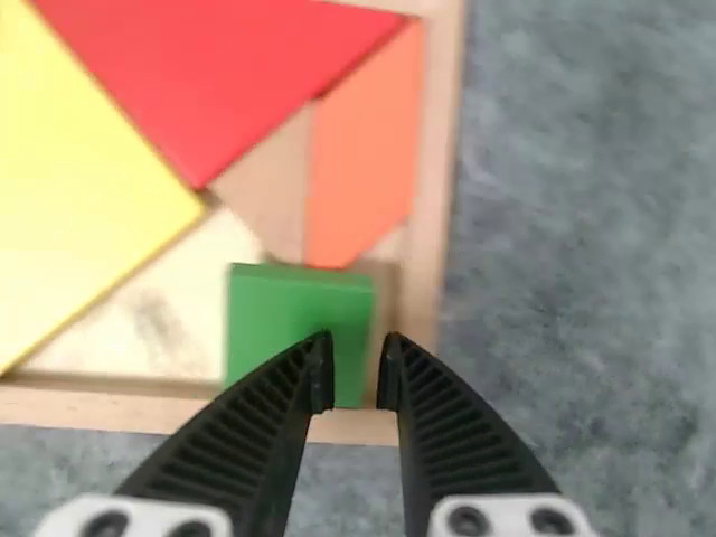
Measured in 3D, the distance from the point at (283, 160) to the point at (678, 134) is five inches.
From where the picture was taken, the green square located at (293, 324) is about five inches away.
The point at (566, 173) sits six inches from the camera.
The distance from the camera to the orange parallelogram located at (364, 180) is five inches.
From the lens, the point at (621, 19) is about six inches away.
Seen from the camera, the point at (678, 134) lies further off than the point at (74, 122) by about one inch.
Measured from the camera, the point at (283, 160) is five inches away.
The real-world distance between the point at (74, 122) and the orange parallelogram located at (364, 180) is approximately three inches.
